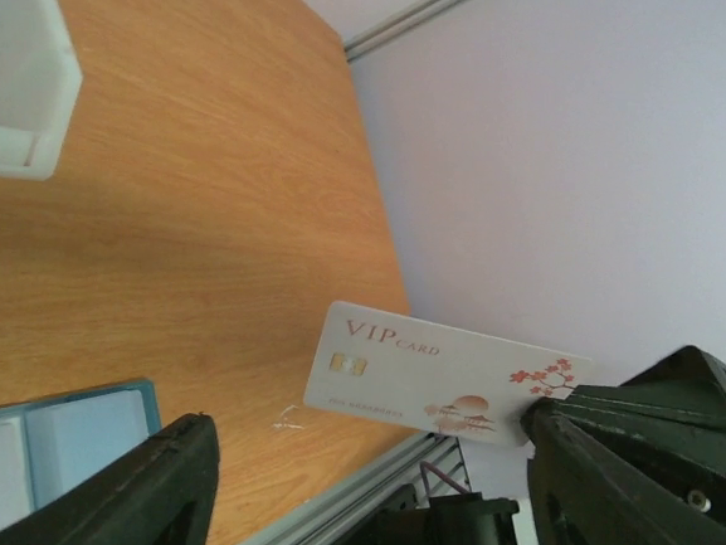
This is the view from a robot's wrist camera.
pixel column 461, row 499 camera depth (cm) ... 47.2
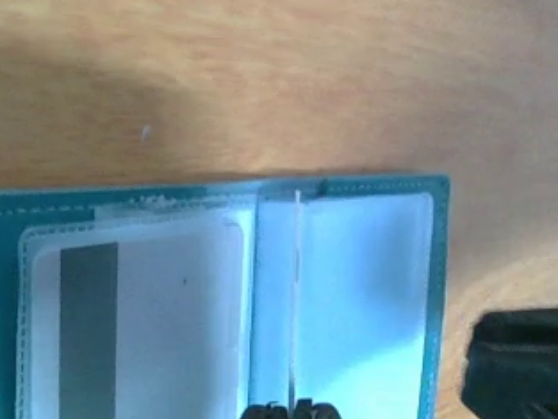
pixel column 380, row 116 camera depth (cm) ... 20.7
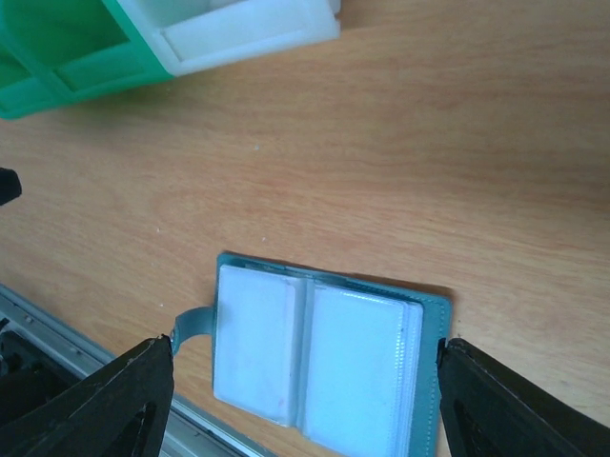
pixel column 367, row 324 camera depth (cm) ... 20.1
